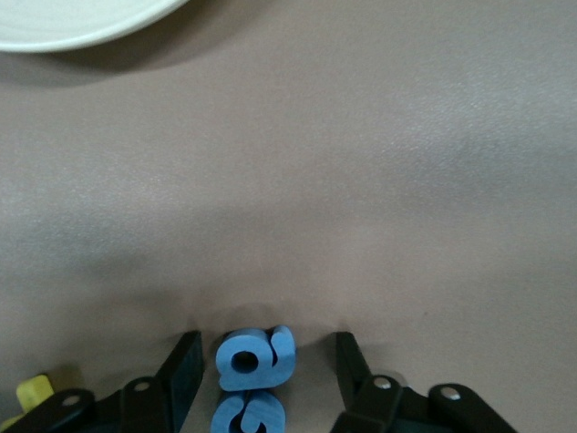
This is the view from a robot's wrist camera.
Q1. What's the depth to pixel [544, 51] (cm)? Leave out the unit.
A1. 13.8

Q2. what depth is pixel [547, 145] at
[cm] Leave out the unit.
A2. 14.1

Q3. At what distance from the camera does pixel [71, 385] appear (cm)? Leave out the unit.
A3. 15.6

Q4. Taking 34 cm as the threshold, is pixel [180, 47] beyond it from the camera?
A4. nope

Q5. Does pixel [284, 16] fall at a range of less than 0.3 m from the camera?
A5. yep

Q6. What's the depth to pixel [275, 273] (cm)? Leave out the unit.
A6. 14.9

